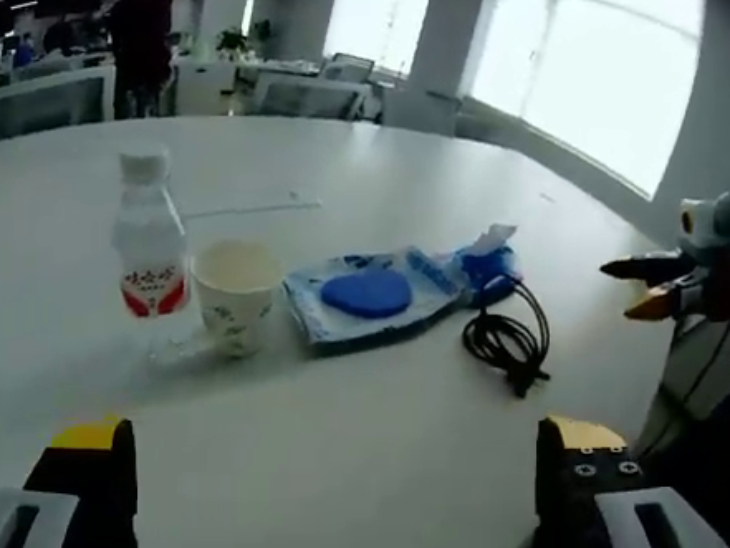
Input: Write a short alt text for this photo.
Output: A clear bottle, a paper cup, a pack of wipes and a coiled black cable sit on a white table in front of a robot's gripper.
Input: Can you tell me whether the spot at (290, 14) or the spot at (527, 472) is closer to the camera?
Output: The spot at (527, 472).
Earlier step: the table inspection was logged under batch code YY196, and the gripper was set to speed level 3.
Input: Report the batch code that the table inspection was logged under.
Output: The table inspection was logged under batch code YY196.
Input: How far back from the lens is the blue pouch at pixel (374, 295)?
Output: About 14.8 inches from the camera.
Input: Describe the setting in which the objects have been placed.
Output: The objects are on a large white table in an office-like room with bright windows.
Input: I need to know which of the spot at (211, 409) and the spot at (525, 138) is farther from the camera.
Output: The spot at (525, 138) is the more distant one.
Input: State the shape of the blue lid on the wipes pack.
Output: Rounded oval
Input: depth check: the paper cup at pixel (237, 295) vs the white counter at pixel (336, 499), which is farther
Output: The paper cup sits farther back.
